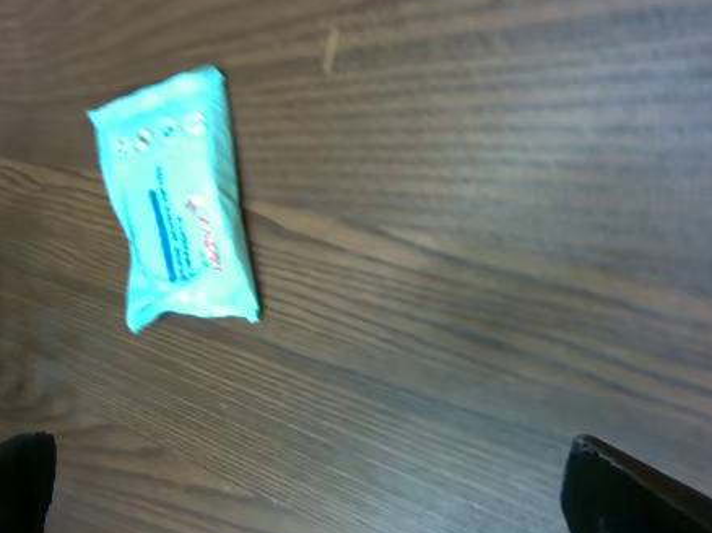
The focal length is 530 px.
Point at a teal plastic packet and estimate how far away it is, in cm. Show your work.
Position in the image: (164, 127)
Edges: (155, 86), (189, 314)
Size in the image = √((189 − 155)² + (314 − 86)²) = 231 px
True size ≈ 12.4 cm
Distance from the camera = focal length × true size / size in the image = 530 × 12.4 / 231 = 28.5 cm
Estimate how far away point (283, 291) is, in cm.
27.6
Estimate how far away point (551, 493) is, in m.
0.223
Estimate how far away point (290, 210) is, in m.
0.270
